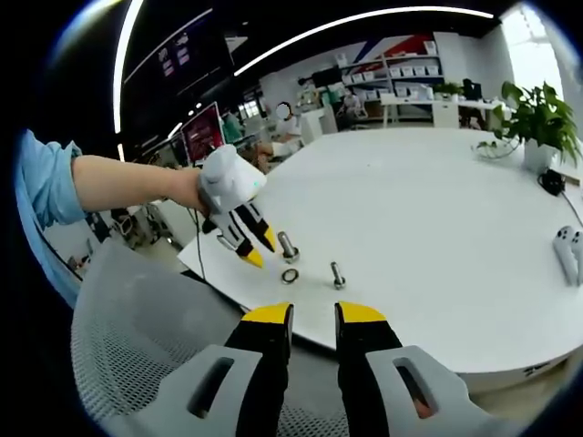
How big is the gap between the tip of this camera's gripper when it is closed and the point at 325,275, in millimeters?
216

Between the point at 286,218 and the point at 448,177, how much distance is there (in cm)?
49.8

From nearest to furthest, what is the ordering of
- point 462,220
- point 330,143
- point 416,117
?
point 462,220, point 330,143, point 416,117

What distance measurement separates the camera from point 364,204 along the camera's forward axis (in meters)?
0.474

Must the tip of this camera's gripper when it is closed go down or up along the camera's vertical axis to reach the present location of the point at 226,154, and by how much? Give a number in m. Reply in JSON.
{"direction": "up", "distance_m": 0.129}

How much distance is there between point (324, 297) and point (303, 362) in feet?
0.379

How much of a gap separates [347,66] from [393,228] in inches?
235.78

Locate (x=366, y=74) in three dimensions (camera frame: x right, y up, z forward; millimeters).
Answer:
(1736, 4112, 4133)

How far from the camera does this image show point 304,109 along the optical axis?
169.92 inches

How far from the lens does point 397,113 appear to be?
4.094 m

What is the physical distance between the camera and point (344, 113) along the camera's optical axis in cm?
393.1

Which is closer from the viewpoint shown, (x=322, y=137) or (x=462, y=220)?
(x=462, y=220)

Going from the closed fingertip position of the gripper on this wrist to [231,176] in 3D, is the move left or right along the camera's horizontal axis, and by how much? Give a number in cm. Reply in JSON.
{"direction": "left", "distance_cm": 9.4}

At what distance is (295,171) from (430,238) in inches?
24.73

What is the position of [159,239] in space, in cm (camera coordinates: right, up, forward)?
(-312.6, -44.3, 328.2)

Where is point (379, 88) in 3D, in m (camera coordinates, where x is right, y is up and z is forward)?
(2.060, 3.635, 4.194)

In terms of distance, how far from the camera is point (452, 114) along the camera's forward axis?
1.897 meters

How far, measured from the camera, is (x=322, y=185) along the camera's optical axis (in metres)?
0.633

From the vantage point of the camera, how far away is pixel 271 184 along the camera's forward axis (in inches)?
30.98

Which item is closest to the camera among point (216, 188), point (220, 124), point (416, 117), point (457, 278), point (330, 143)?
point (216, 188)

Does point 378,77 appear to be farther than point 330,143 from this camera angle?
Yes

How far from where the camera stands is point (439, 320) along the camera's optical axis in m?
0.195

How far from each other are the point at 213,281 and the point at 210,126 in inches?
27.06

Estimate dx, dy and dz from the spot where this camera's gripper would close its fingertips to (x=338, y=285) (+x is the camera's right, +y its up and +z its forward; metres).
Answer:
(0.043, -0.053, 0.174)

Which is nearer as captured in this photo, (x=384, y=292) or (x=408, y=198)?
(x=384, y=292)

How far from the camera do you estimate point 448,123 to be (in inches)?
79.68

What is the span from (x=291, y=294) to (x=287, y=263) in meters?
0.081
